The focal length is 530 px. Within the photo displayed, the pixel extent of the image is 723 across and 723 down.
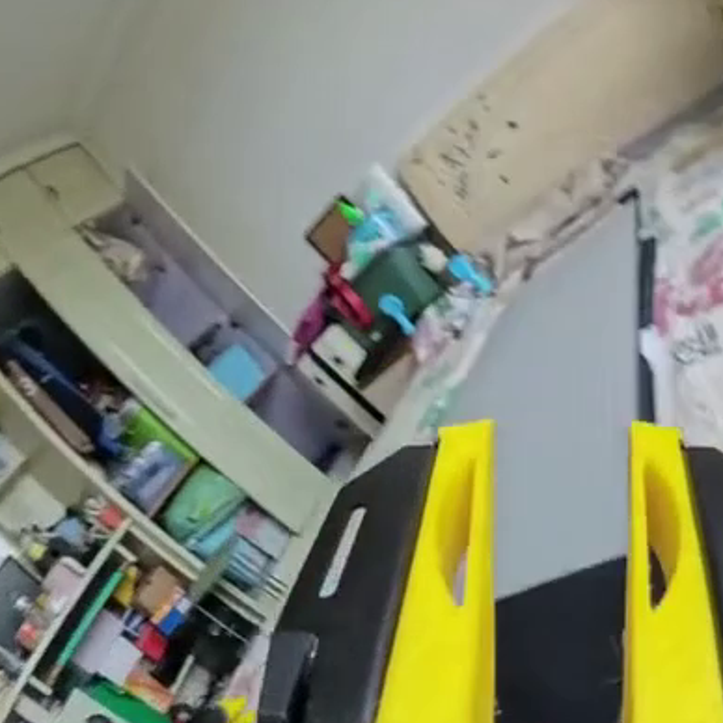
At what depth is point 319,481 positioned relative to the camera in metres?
4.16

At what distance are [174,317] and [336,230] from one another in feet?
5.55

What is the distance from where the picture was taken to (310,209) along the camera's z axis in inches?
143.25

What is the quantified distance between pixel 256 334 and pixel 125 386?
113.5 centimetres

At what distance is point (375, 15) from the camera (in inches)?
112.93

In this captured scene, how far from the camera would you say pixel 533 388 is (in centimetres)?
99.3

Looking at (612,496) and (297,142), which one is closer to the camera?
(612,496)

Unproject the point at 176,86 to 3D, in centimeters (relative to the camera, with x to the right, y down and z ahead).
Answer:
(-146.8, -198.2, 368.5)

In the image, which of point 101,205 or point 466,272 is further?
point 101,205

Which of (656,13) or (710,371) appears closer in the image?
(710,371)

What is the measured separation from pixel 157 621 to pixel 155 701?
550 millimetres

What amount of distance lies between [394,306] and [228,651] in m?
2.38

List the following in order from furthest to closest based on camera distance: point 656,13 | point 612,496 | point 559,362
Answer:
point 656,13
point 559,362
point 612,496

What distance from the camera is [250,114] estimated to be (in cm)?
352.3

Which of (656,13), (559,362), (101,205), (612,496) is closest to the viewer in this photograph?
(612,496)

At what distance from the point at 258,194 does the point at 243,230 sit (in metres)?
0.31

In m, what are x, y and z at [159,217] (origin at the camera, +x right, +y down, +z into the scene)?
(-1.685, -1.169, 4.285)

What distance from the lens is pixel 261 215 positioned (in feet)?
12.58

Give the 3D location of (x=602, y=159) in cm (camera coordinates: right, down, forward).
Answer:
(113.3, -106.0, 239.0)

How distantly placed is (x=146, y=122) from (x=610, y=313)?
412.1 centimetres

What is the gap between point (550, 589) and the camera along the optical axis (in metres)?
0.49

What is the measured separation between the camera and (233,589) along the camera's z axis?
343.5 centimetres

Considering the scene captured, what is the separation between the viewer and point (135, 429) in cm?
377.2
